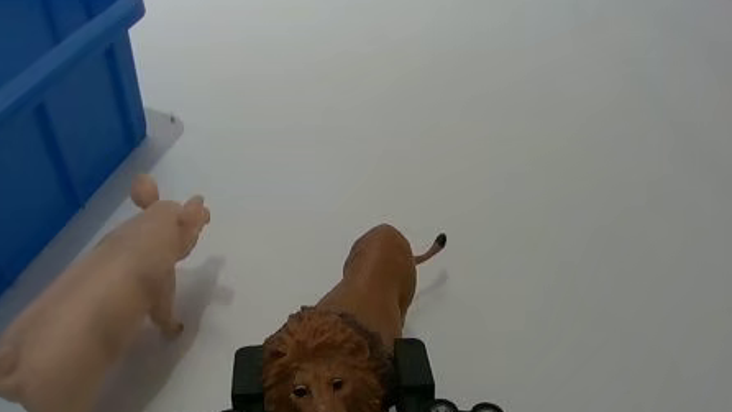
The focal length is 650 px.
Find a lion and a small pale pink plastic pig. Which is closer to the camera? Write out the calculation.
Lion: pixel (327, 360), depth ≈ 15.5 cm
Small pale pink plastic pig: pixel (54, 357), depth ≈ 17.8 cm
Comparison: 15.5 < 17.8
Closer to the camera: lion
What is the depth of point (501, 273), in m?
0.258
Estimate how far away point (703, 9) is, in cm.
40.7
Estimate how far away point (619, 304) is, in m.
0.245
